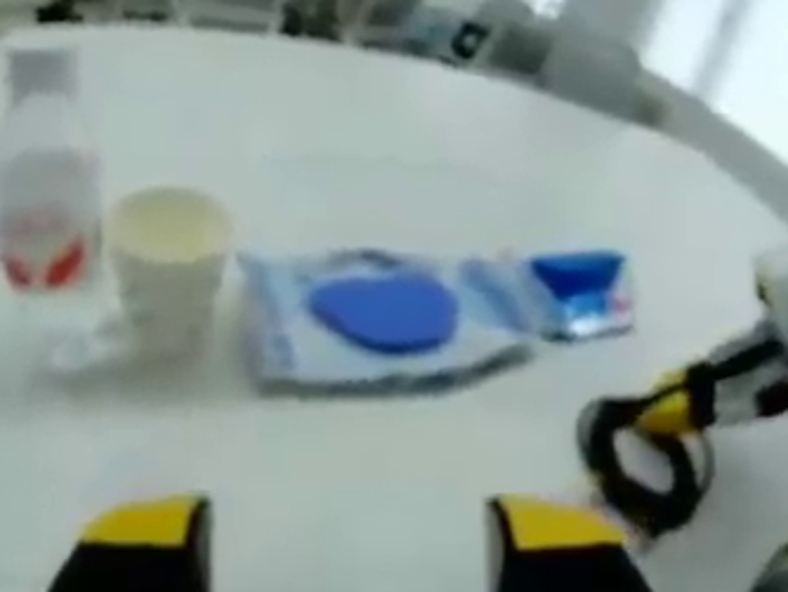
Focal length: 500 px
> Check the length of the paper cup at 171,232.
9.1cm
